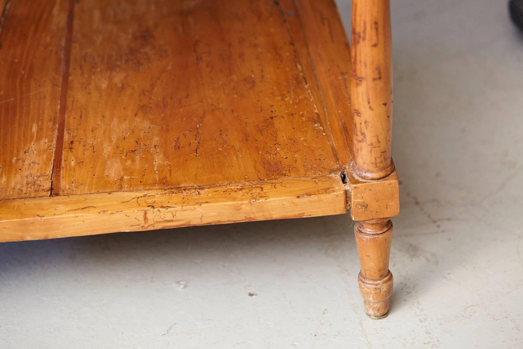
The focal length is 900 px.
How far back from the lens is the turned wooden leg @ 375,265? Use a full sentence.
Relative to the camera, the turned wooden leg @ 375,265 sits at a depth of 82.4 centimeters.

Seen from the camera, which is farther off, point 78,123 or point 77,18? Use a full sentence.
Of point 78,123 and point 77,18, the one farther from the camera is point 77,18.

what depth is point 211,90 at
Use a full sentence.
Point 211,90 lies at roughly 92.1 centimeters from the camera.

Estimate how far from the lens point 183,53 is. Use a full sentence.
The distance from the camera to point 183,53 comes out to 98.1 centimeters.

